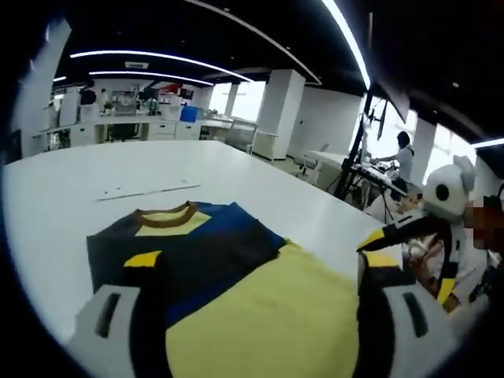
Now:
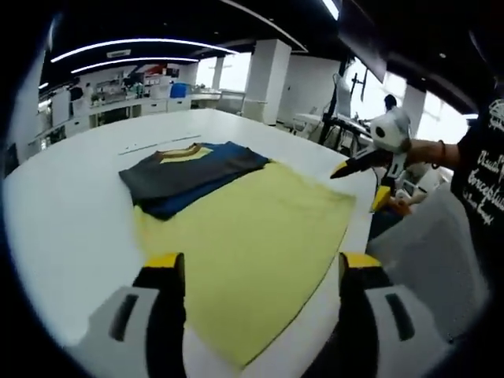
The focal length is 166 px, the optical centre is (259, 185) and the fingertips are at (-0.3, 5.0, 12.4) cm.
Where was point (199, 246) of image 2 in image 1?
out of view
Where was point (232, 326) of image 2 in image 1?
out of view
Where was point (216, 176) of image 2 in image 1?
[211, 277]
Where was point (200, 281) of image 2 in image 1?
out of view
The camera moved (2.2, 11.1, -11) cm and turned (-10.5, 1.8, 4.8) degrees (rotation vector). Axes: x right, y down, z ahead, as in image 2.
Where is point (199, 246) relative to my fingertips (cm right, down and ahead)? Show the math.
Match in image 1: out of view, so can't triangulate
Estimated depth ≈ 18.8 cm
Right of the camera ≈ -7.5 cm
Down from the camera ≈ 7.7 cm
Offset = (right, down, depth) - fingertips = (-7.5, 7.7, 18.8) - (-0.3, 5.0, 12.4) = (-7.2, 2.7, 6.4) cm
Is that point where the fingertips would close? no
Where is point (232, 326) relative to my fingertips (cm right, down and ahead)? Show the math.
Match in image 1: out of view, so can't triangulate
Estimated depth ≈ 11.3 cm
Right of the camera ≈ -2.6 cm
Down from the camera ≈ 13.4 cm
Offset = (right, down, depth) - fingertips = (-2.6, 13.4, 11.3) - (-0.3, 5.0, 12.4) = (-2.3, 8.4, -1.1) cm
Is that point where the fingertips would close? no
